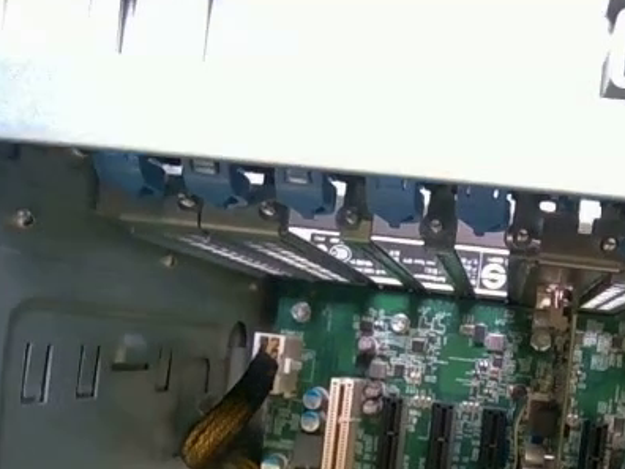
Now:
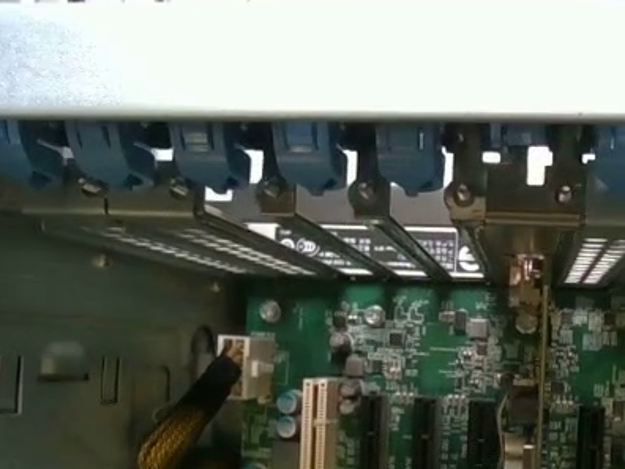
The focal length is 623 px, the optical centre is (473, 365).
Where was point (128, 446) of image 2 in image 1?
[173, 431]
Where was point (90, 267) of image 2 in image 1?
[159, 266]
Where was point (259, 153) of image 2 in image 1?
[343, 185]
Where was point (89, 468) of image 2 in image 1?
[142, 450]
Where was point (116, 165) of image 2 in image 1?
[220, 187]
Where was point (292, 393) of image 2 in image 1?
[318, 391]
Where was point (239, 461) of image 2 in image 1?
[261, 451]
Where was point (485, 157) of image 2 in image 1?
[542, 205]
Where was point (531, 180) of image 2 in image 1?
[581, 229]
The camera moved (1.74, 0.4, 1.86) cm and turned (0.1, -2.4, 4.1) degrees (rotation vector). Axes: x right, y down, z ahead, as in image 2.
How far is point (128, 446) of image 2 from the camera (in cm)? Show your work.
In image 1: (173, 431)
Lens distortion: small
Without the rotation = (173, 431) rotated by (-0.1, 2.4, -4.1) degrees = (210, 451)
Disparity in x = 210 - 128 = 82 px
Pixels from centre = 210 - 473 = -263 px
Depth = (focal length × move right - pixels from centre × move ahead) / disparity = (623 × 1.74 - (-263) × 1.86) / 82 = (1084.02 - (-489.18)) / 82 = 1573.2 / 82 = 19.2 cm
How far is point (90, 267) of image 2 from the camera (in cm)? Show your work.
In image 1: (159, 266)
Lens distortion: small
Without the rotation = (159, 266) rotated by (-0.1, 2.4, -4.1) degrees = (185, 290)
Disparity in x = 185 - 90 = 95 px
Pixels from centre = 185 - 473 = -288 px
Depth = (focal length × move right - pixels from centre × move ahead) / disparity = (623 × 1.74 - (-288) × 1.86) / 95 = (1084.02 - (-535.68)) / 95 = 1619.7 / 95 = 17.0 cm
